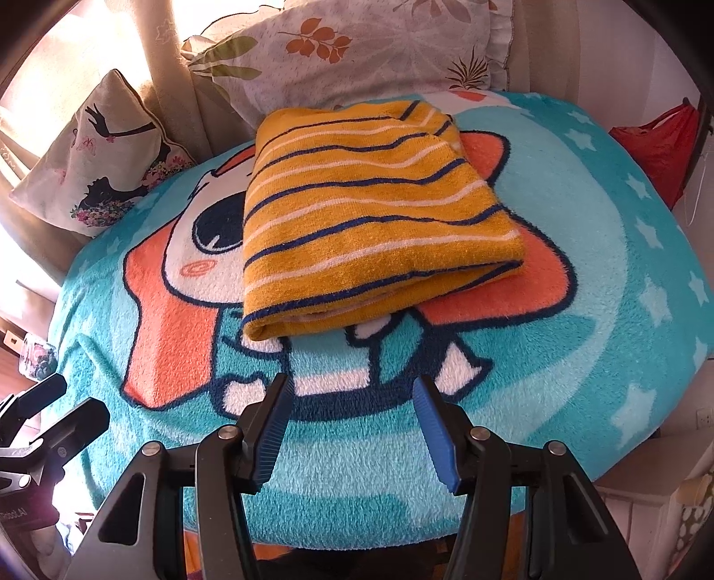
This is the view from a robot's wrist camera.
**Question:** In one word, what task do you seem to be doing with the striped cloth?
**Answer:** Folding

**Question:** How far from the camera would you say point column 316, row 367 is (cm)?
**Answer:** 18.3

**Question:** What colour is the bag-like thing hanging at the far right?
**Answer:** Red.

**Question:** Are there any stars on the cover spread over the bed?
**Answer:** Yes, there are pale stars along its right side.

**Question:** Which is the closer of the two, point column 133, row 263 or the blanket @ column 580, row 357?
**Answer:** blanket @ column 580, row 357

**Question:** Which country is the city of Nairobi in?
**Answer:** Nairobi is in Kenya.

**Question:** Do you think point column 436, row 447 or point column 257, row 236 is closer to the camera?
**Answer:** point column 436, row 447

